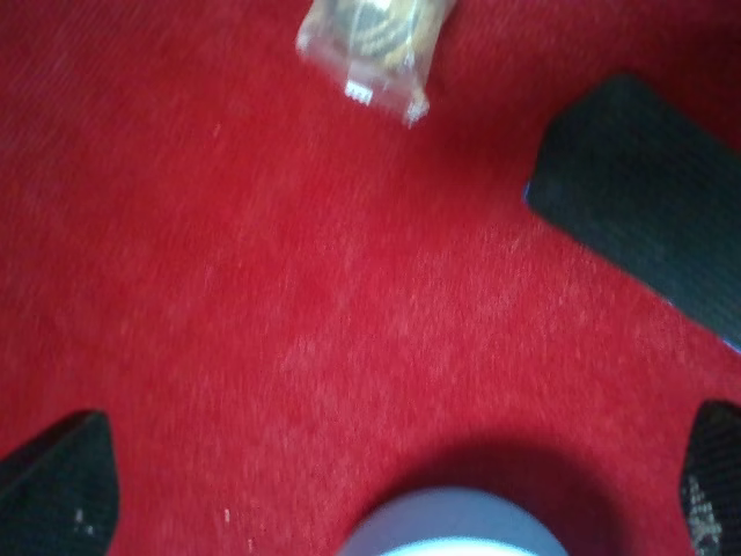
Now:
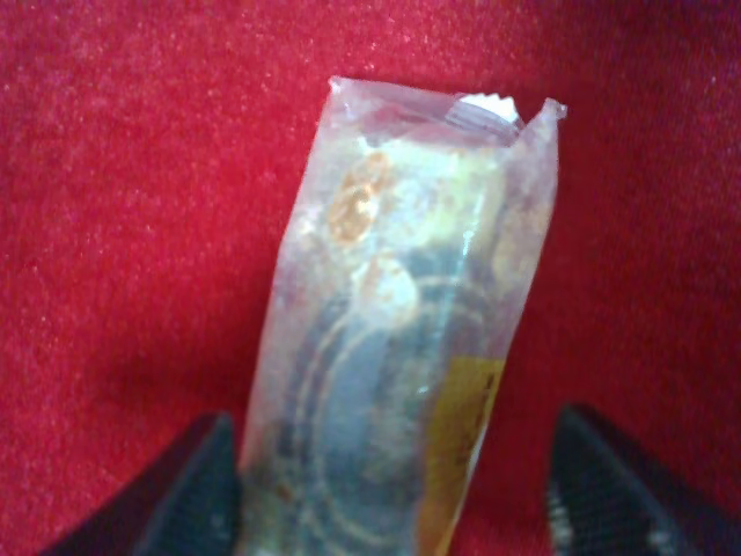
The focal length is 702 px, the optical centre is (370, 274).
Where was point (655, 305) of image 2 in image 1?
out of view
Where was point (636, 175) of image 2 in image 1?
out of view
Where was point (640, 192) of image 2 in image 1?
out of view
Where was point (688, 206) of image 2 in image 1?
out of view
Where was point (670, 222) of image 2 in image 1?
out of view
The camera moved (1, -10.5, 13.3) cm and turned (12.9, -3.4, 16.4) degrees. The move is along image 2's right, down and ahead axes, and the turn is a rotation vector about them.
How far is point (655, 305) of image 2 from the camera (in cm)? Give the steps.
Match in image 1: out of view, so can't triangulate
Estimated depth ~ 14.5 cm
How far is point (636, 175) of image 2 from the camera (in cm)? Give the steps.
Match in image 1: out of view, so can't triangulate
Estimated depth ~ 14.5 cm
